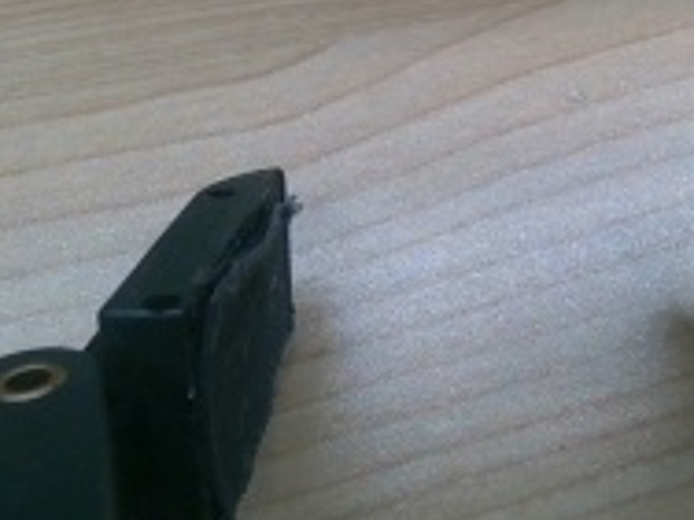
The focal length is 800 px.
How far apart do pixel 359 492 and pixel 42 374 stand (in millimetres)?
46

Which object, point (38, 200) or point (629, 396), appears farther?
point (38, 200)

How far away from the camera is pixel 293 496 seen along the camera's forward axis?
0.335 ft

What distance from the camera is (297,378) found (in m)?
0.11

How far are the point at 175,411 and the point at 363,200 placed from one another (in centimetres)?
5.5

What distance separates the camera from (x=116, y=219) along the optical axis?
0.395 ft

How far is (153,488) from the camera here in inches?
2.87

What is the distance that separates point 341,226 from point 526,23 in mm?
48

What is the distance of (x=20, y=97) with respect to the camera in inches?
5.17

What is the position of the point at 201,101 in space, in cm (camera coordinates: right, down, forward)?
(-2.3, -2.5, 12.8)

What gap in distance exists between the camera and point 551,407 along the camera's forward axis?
0.10 meters

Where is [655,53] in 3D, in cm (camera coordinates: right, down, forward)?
(5.1, -3.4, 12.5)

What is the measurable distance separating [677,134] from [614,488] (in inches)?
2.15

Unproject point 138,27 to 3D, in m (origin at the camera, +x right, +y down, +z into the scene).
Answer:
(-0.035, -0.039, 0.136)

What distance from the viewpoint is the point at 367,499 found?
0.10 meters

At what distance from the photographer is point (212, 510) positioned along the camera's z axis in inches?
2.91

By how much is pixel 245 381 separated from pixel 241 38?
0.07 meters

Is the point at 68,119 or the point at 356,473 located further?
the point at 68,119

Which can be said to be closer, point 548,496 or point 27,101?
point 548,496

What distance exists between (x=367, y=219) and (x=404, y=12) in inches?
1.57

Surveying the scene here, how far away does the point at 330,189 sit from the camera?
0.392 ft
